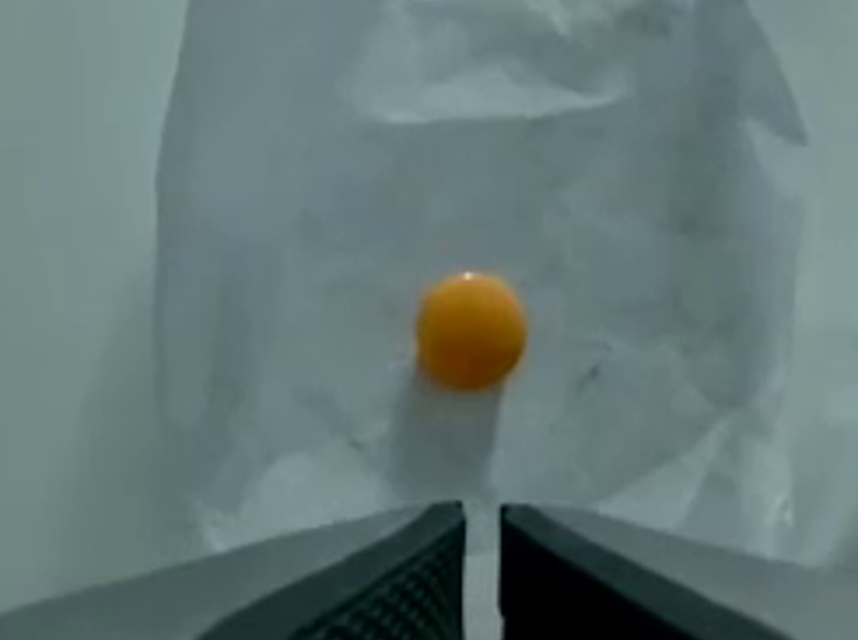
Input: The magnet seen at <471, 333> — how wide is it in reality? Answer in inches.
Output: 1.1 inches.
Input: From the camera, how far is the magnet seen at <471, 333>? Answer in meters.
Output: 0.132 meters.
